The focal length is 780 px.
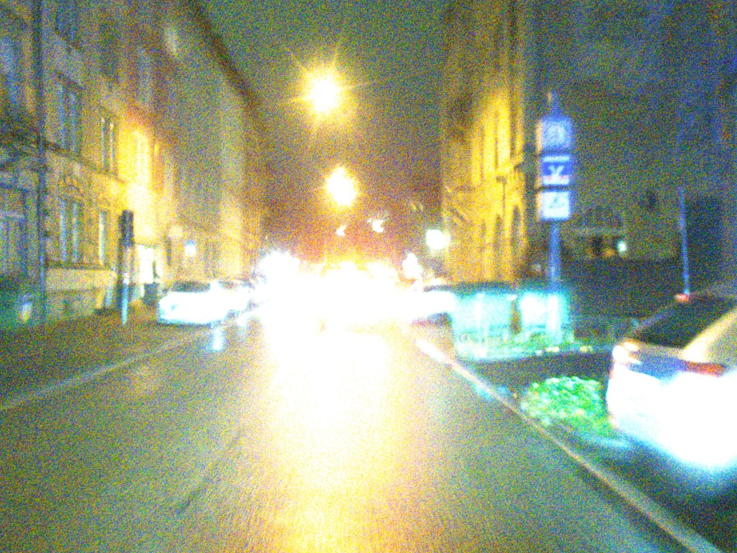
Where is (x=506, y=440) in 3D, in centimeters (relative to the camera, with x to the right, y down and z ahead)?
(133, 151, 754)

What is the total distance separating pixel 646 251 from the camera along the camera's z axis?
2598cm

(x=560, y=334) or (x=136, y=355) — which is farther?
(x=560, y=334)

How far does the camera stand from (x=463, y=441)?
7.53 metres

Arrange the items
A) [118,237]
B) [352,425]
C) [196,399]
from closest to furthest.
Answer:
1. [352,425]
2. [196,399]
3. [118,237]

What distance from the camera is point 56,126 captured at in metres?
23.6

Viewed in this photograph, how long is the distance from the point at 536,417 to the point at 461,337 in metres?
9.74

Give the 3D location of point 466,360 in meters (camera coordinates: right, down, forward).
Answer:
(1.98, 1.62, 15.73)

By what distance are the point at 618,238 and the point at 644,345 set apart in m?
21.7

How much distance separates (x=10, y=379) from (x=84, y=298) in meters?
14.9

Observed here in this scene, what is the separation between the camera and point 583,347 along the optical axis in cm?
1577

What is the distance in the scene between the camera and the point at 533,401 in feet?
29.8

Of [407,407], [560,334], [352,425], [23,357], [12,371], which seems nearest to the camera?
[352,425]

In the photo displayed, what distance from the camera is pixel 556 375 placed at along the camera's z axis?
8.97 metres

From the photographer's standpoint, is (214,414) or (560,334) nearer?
(214,414)

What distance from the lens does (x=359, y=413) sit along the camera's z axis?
9.00 m

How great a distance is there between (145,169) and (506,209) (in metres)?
16.5

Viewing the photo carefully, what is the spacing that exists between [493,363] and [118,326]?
12875 millimetres

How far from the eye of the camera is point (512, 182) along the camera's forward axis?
28.2m

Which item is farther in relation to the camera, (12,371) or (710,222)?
(710,222)

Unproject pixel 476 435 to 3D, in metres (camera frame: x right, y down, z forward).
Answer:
(1.05, 1.48, 7.65)

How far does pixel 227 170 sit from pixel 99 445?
173ft

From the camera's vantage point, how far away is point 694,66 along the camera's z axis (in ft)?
28.3
